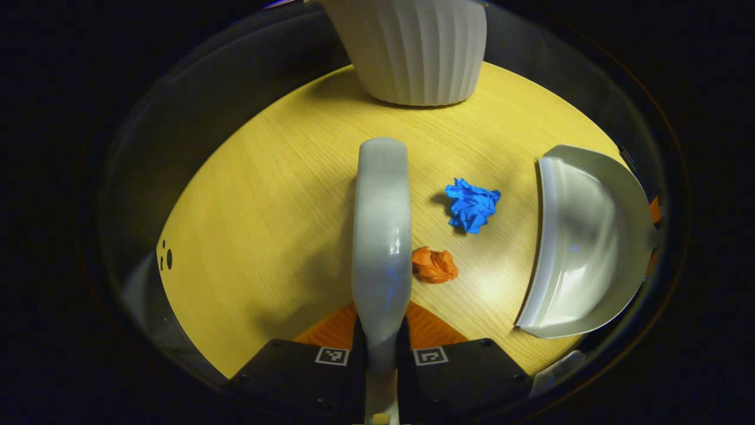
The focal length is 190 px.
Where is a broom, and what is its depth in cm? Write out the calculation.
Pixel: (381, 236)
Opposite edges: (351, 281), (411, 281)
Size in the image = 411 - 351 = 60 px
Real size ≈ 3.4 cm
Distance = focal length · real size / size in the image = 190 · 3.4 / 60 = 10.8 cm
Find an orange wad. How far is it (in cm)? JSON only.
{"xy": [435, 265], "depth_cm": 12.7}
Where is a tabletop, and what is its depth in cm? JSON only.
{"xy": [265, 224], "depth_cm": 17.5}
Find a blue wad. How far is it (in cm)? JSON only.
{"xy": [472, 205], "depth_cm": 13.3}
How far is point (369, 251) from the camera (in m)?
0.103
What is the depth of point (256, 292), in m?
0.154
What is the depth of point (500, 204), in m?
0.143
